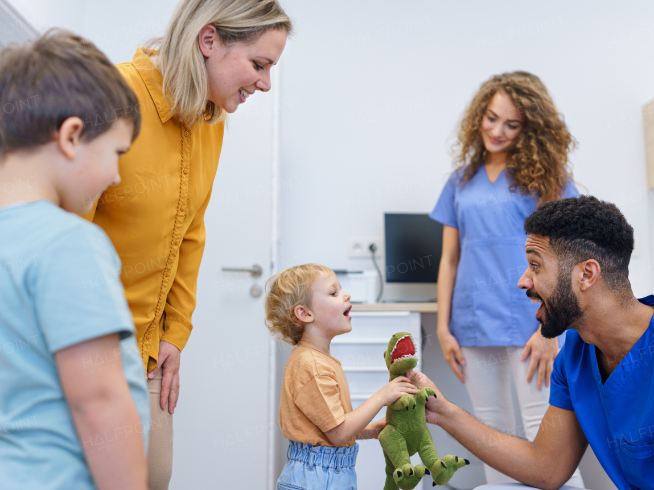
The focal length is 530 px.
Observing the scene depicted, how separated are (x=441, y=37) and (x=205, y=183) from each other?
209cm

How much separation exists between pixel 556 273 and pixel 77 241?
909 millimetres

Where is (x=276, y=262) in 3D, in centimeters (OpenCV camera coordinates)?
(-23, 8, 239)

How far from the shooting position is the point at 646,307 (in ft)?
3.45

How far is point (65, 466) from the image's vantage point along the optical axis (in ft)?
1.80

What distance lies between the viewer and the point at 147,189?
3.13 feet

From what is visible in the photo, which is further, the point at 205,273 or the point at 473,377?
the point at 205,273

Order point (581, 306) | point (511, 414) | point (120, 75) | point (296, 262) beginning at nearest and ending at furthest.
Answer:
point (120, 75) → point (581, 306) → point (511, 414) → point (296, 262)

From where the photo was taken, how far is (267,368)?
2.26 meters

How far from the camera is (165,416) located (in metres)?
1.05

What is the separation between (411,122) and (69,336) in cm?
243

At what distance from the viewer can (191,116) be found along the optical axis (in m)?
1.01

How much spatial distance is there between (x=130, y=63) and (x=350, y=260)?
5.71ft

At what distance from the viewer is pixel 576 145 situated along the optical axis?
2.60 meters

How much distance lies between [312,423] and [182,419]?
47.5 inches

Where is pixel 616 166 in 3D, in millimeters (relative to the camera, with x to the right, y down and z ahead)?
(1472, -401, 2641)

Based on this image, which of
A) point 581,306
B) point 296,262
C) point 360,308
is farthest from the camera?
point 296,262

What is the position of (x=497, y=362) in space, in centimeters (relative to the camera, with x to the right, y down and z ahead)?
(57, 39, 176)

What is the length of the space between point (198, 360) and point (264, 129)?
1050 mm

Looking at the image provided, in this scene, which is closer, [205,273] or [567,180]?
[567,180]

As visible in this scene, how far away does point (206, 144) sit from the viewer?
44.5 inches

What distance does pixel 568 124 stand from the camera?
8.86 ft

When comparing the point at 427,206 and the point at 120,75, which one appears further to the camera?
the point at 427,206
